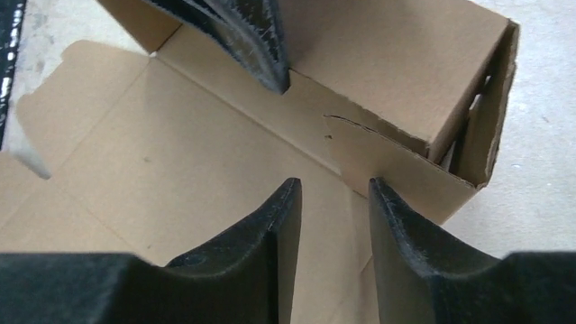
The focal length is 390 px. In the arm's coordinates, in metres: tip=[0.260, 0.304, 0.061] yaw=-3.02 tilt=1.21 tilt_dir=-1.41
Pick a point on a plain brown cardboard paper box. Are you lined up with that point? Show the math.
Plain brown cardboard paper box: pixel (169, 143)
Going straight down, the gripper lands at: (347, 205)
Error right in the image ~ -0.100 m
Error up in the image ~ 0.037 m
Image right, in the arm's axes = (cos(yaw), sin(yaw)) = (cos(-3.02), sin(-3.02)) = (-0.993, -0.121)
Image up, in the arm's axes = (-sin(yaw), cos(yaw)) = (0.121, -0.993)
Move = error right * image right + error up * image up = -0.100 * (-0.993, -0.121) + 0.037 * (0.121, -0.993) = (0.104, -0.025) m
Target = tip + move = (0.260, 0.304) + (0.104, -0.025) = (0.364, 0.279) m
Distance to move = sqrt(0.104**2 + (-0.025)**2) = 0.107 m
Lined up (within 0.02 m)? 0.107 >= 0.02, so no
